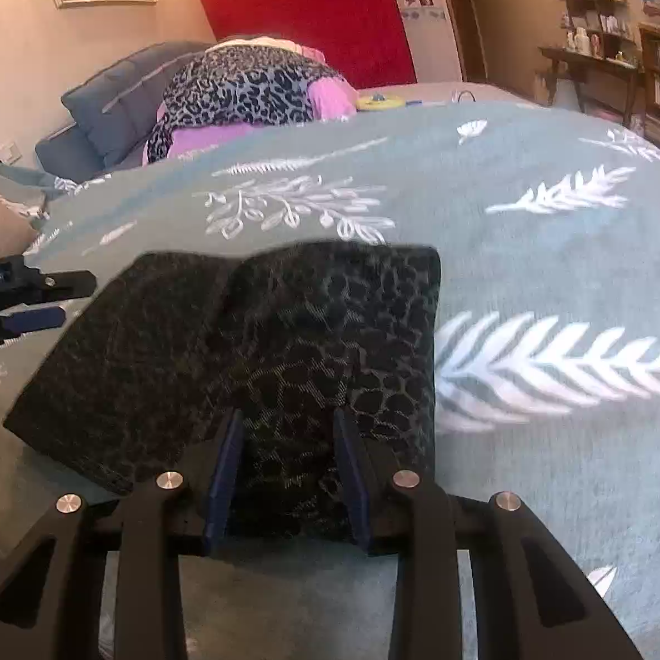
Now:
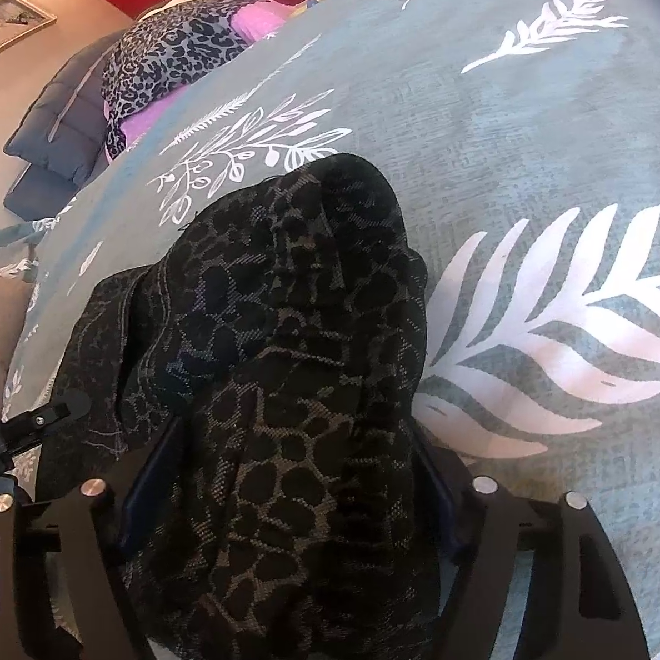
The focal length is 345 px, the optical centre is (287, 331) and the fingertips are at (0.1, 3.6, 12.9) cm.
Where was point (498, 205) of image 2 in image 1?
[483, 300]
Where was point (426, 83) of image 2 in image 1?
[459, 209]
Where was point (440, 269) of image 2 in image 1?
[438, 325]
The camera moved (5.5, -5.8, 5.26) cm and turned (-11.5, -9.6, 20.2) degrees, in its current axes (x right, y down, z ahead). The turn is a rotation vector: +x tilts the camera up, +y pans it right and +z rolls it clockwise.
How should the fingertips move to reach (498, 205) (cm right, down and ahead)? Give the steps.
Same point in image 1: (483, 300)
Lens distortion: noticeable, but triangulation still works here
With the camera's turn undone = (483, 300) rotated by (11.5, 9.6, -20.2) degrees = (542, 129)
Disparity in y = 129 − 205 = -76 px
Pixels from centre = 129 − 331 = -202 px
Depth = (focal length × move down − pixels from centre × move ahead) ÷ disparity = (345 × (-5.8) − (-202) × 5.26) ÷ (-76) = (-2001 − (-1062.52)) ÷ (-76) = -938.48 ÷ (-76) = 12.3 cm
Right of the camera ≈ 9.2 cm
Down from the camera ≈ -5.6 cm
Offset = (right, down, depth) − fingertips = (9.2, -5.6, 12.3) − (0.1, 3.6, 12.9) = (9.1, -9.2, -0.6) cm
If I closed now, would that point be between the fingertips? no
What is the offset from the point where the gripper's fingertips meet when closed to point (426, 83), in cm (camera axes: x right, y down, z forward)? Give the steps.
Same point in image 1: (459, 209)
Lens distortion: too large to triangulate
Estimated depth ≈ 19.3 cm
Right of the camera ≈ 10.5 cm
Down from the camera ≈ -18.7 cm
Offset = (right, down, depth) − fingertips = (10.5, -18.7, 19.3) − (0.1, 3.6, 12.9) = (10.4, -22.3, 6.4) cm
If I closed now, would that point be between the fingertips? no
